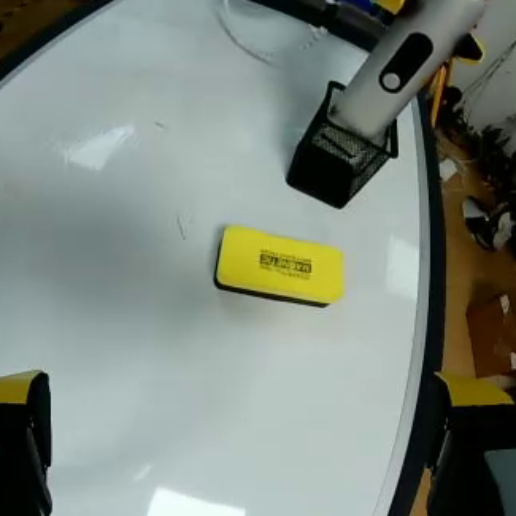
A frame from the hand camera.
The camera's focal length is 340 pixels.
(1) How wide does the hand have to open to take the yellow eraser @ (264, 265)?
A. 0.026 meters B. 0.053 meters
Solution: B
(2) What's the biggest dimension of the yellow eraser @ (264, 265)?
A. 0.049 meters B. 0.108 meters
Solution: B
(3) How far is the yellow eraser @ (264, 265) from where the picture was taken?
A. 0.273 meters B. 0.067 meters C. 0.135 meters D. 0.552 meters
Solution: A
